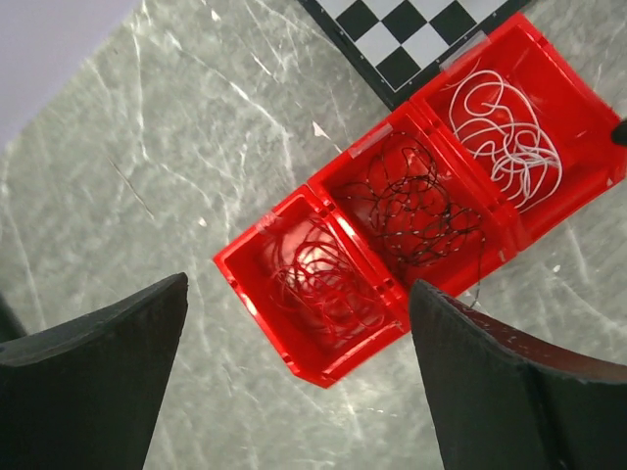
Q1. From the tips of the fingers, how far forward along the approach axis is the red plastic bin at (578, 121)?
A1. About 22.5 centimeters

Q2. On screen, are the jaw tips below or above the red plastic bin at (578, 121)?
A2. Below

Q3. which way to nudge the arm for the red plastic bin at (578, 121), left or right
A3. Right

